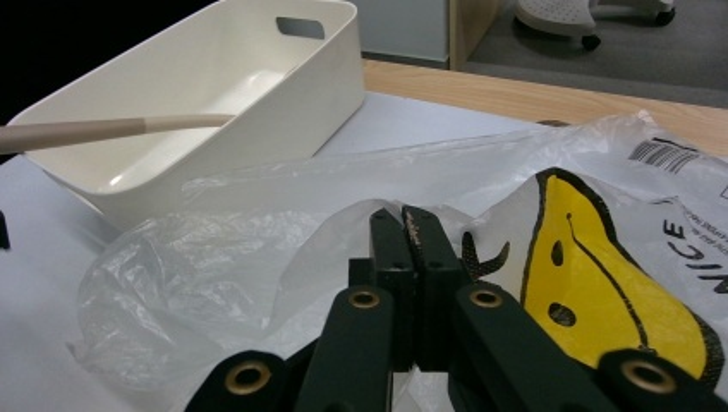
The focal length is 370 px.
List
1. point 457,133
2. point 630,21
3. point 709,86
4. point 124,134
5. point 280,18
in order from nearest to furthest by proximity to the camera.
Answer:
1. point 124,134
2. point 457,133
3. point 280,18
4. point 709,86
5. point 630,21

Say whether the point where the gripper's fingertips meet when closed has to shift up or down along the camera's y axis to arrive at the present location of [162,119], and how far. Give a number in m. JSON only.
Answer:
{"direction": "up", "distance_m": 0.078}

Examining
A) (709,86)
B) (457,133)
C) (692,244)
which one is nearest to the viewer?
(692,244)

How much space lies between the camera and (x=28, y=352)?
26.4cm

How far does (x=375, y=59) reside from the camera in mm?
1636

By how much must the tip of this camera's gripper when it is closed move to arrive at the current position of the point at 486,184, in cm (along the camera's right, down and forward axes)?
(8.0, -2.2, 15.6)

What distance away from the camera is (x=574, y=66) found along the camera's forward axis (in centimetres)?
143.0

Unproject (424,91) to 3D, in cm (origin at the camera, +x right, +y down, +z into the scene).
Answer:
(7.1, -13.1, 42.9)

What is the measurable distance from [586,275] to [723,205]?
0.504 ft

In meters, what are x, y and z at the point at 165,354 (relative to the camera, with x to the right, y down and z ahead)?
(-0.127, 0.096, 0.238)

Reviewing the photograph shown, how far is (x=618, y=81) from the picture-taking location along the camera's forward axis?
4.340ft

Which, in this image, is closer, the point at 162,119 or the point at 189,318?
the point at 189,318

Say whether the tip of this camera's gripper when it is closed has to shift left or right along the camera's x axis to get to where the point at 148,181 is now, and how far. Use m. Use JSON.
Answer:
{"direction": "left", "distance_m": 0.136}

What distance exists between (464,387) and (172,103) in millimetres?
440

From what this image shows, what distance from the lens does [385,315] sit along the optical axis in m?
0.065

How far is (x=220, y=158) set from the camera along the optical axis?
0.254 meters

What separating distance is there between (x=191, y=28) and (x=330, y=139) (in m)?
0.206

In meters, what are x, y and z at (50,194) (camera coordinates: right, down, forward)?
(-0.327, -0.011, 0.387)

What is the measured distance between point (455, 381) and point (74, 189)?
0.270 m

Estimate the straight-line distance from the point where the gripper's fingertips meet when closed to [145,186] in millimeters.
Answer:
176

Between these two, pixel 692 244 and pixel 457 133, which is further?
pixel 457 133

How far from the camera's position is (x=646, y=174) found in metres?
0.254

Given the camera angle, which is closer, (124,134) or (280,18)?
(124,134)

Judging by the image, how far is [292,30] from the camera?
413 mm

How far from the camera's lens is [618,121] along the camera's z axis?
11.68 inches

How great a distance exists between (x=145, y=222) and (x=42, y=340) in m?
0.127

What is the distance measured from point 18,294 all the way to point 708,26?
2135 millimetres
